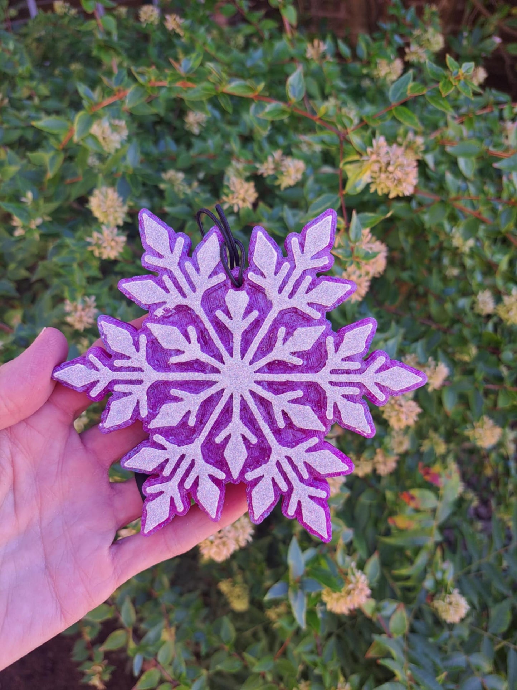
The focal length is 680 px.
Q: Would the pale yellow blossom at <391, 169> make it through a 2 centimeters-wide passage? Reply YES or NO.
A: NO
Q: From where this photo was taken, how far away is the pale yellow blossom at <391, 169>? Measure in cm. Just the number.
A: 32.0
